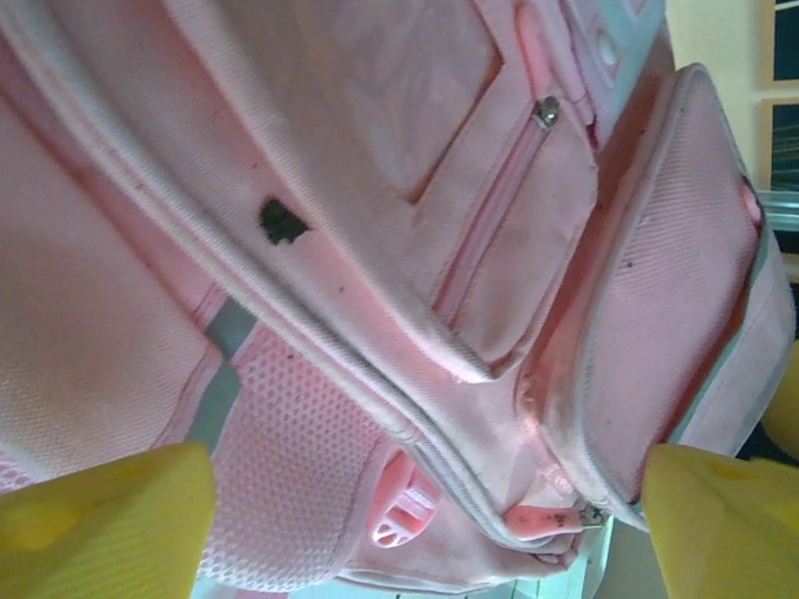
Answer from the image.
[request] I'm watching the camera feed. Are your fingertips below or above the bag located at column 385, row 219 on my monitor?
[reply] Below
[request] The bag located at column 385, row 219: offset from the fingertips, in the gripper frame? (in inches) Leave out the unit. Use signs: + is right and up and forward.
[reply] -0.4, 0.9, 2.3
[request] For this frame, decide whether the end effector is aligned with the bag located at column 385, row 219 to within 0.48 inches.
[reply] No
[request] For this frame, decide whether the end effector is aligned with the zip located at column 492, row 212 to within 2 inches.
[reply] Yes
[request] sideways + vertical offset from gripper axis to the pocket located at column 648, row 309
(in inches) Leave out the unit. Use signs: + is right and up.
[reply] 3.5, -1.4
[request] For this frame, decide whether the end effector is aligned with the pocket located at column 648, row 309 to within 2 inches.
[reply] No
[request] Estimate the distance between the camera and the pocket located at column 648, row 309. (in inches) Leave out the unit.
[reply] 8.5
